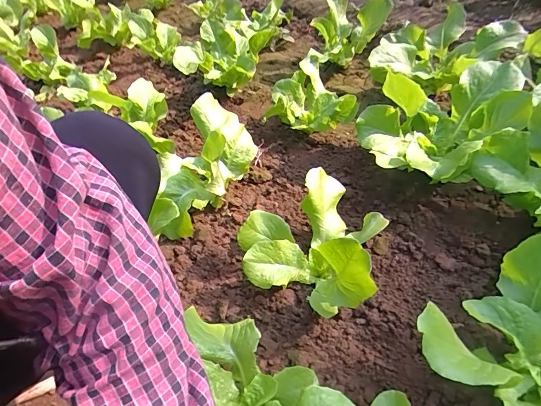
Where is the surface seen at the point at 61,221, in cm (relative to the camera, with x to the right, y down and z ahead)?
(-13.0, 1.2, 21.7)

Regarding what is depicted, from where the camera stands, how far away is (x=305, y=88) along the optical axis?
33.26 inches

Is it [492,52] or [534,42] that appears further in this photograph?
[492,52]

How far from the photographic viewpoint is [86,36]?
1218 millimetres

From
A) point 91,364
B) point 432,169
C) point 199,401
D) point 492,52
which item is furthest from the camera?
point 492,52

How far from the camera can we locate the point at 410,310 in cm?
56.5

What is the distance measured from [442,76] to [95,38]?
111.9cm

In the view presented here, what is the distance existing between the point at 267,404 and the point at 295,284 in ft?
0.64

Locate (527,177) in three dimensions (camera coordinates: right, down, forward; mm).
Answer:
(454, -46, 615)

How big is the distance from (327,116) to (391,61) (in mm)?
265

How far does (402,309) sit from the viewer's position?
0.56 m

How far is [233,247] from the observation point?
0.67 meters

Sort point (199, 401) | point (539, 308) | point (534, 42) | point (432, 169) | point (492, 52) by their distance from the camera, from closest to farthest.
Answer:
1. point (199, 401)
2. point (539, 308)
3. point (432, 169)
4. point (534, 42)
5. point (492, 52)

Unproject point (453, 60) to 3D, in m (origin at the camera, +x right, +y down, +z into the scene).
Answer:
(0.431, -0.335, 0.821)

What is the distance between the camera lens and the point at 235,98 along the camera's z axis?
102.2 centimetres

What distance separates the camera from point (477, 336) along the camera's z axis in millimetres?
532

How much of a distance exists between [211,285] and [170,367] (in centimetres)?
33.5

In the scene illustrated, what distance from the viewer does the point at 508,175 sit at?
0.59 meters

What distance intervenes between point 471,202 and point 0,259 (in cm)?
75.6

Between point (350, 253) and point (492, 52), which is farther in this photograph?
point (492, 52)

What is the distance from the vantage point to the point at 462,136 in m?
0.72

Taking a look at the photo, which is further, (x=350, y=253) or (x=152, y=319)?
(x=350, y=253)

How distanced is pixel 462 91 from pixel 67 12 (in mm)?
1394
